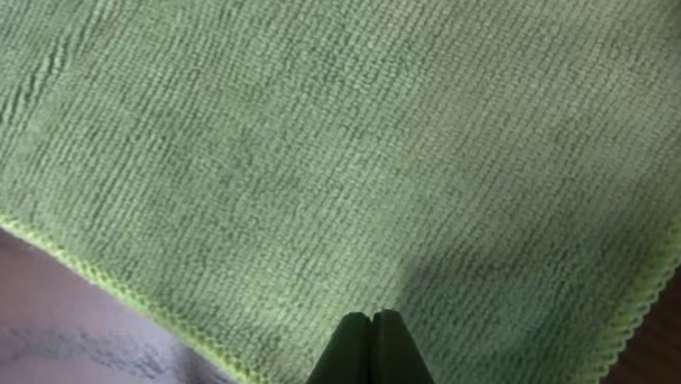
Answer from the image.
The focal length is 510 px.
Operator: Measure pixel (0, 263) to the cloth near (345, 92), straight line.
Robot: 9.7 cm.
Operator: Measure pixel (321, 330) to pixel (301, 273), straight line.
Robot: 1.3 cm.
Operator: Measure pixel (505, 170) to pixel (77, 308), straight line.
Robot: 10.8 cm.
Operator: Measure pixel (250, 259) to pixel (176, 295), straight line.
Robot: 2.0 cm.
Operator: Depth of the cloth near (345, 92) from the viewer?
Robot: 11.2 cm.
